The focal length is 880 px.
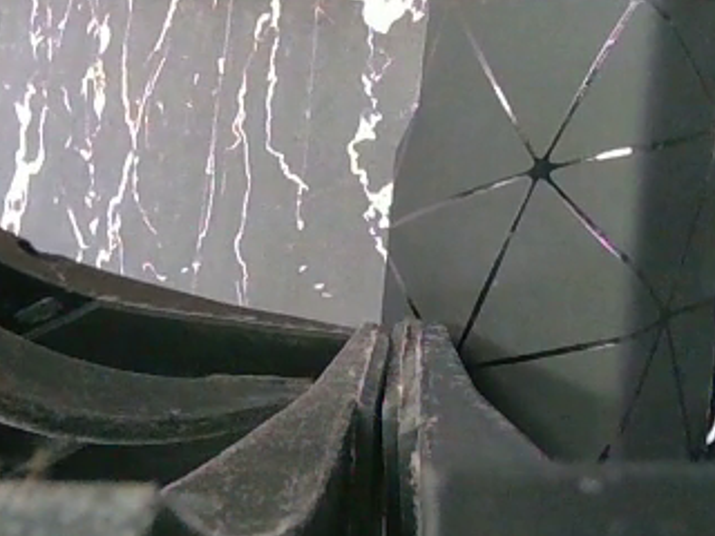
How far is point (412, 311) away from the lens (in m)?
0.15

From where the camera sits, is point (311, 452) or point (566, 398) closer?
point (311, 452)

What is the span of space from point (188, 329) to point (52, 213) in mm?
177

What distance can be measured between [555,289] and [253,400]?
0.186ft

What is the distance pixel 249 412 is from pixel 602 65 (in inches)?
3.22

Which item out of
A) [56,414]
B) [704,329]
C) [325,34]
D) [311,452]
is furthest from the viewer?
[325,34]

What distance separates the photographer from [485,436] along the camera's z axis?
92 millimetres

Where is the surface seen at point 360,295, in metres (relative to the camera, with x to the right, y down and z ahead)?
(0.001, 0.007, 0.216)

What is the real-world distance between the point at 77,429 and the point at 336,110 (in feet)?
0.39

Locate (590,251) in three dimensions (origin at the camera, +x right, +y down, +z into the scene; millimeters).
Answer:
(36, -3, 131)

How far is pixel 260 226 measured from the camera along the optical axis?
244 mm

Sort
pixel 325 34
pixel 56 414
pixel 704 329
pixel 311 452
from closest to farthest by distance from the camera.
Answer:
1. pixel 311 452
2. pixel 56 414
3. pixel 704 329
4. pixel 325 34

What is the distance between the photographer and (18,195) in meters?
0.35

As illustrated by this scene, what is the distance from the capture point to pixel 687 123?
13.2 centimetres

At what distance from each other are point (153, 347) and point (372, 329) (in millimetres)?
54

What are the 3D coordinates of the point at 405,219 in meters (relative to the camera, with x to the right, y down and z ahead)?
(0.009, -0.009, 0.156)

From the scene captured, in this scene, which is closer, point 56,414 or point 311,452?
point 311,452

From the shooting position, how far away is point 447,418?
9.8 cm

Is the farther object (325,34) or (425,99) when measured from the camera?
(325,34)

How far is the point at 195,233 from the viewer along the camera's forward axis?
0.873ft

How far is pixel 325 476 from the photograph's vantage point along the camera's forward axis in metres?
0.08

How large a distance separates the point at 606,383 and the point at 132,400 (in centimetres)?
7.2

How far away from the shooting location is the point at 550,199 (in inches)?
5.32
